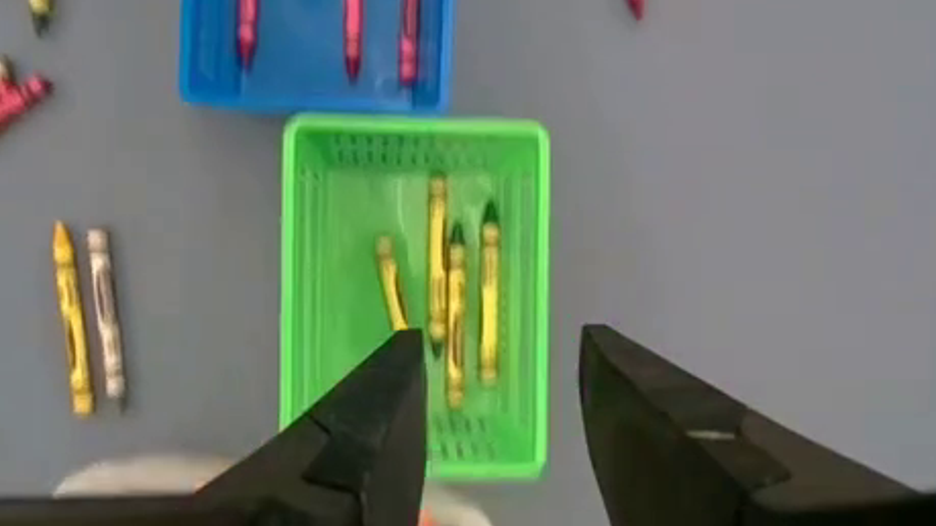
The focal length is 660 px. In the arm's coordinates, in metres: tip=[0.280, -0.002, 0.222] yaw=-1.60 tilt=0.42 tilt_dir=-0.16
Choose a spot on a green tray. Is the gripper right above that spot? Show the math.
Green tray: at (414, 288)
Where the gripper would land: (431, 317)
Gap right in the image ~ -0.008 m
Gap up in the image ~ 0.014 m
Image right, in the arm's axes = (cos(yaw), sin(yaw)) = (cos(-1.60), sin(-1.60)) = (-0.029, -1.000)
Image up, in the arm's axes = (-sin(yaw), cos(yaw)) = (1.000, -0.029)
Move = gap right * image right + gap up * image up = -0.008 * (-0.029, -1.000) + 0.014 * (1.000, -0.029) = (0.014, 0.008) m
Goal = tip + move = (0.280, -0.002) + (0.014, 0.008) = (0.294, 0.006) m
Distance to move = sqrt(0.014**2 + 0.008**2) = 0.016 m
Lined up (within 0.02 m)? 0.016 < 0.02, so yes
